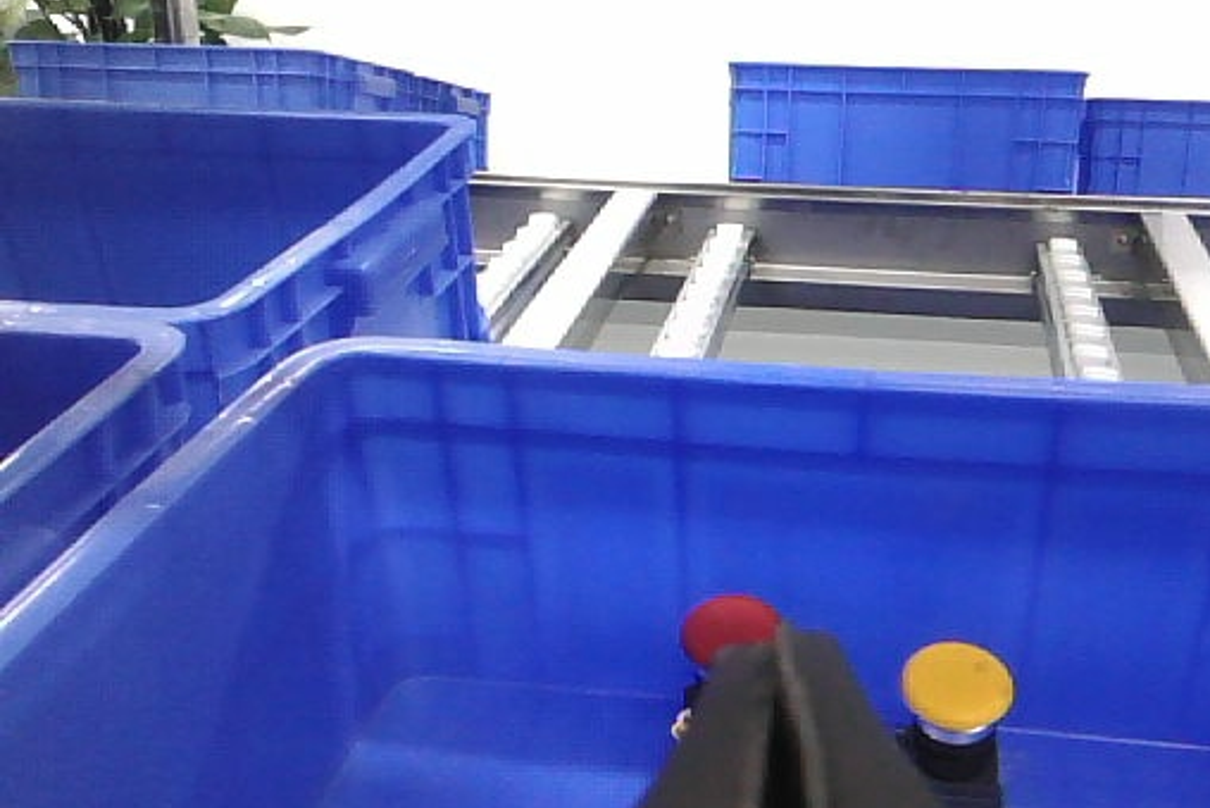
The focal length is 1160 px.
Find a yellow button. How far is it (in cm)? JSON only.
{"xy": [956, 685], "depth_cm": 39.8}
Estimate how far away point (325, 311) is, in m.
0.55
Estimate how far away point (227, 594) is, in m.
0.38
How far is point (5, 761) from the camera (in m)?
0.29
